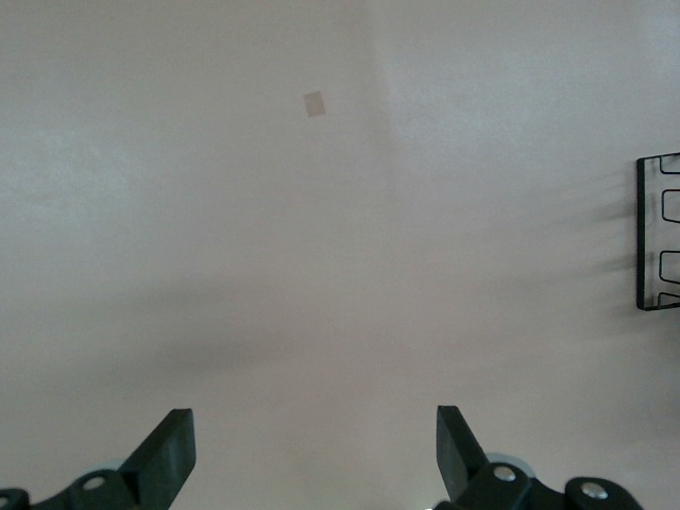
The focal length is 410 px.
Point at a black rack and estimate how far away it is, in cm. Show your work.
Position in the image: (652, 284)
Edge pixels: (658, 155), (658, 309)
Size in pixels = 309 - 155 = 154 px
Actual size ≈ 22.9 cm
Distance from the camera = focal length × actual size / size in pixels = 410 × 22.9 / 154 = 61.0 cm
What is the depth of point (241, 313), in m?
0.591
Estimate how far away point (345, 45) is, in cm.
53.9
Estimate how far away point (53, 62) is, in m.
0.524
